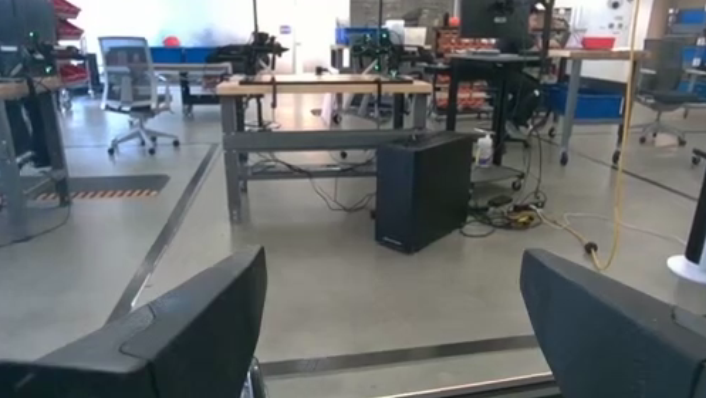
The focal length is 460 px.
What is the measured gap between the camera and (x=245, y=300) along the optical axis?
91mm

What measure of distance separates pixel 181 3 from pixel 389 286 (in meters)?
2.899

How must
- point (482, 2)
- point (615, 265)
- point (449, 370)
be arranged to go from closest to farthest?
point (449, 370)
point (615, 265)
point (482, 2)

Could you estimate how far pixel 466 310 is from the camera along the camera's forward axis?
5.864 feet

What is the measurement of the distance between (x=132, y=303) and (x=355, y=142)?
4.056 feet

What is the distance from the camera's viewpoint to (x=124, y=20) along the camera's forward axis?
3.516 metres

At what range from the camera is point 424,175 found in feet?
7.154

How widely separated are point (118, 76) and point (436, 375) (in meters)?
2.918

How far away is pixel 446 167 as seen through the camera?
231.8 cm

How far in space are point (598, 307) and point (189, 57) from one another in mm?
3661

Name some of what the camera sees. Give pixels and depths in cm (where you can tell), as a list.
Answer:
- person [12,24]
- dark computer case [424,192]: 220.3 cm
- grey concrete floor [320,280]: 198.7 cm

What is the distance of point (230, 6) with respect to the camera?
3592 mm

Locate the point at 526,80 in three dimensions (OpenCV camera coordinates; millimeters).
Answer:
(1156, -793, 3038)

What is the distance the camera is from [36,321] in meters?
1.677

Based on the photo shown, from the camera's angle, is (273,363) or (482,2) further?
(482,2)

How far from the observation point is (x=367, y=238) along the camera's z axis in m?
2.376

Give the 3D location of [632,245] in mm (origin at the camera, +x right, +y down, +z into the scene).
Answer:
(1405, 231, 2298)

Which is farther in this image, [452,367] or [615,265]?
[615,265]
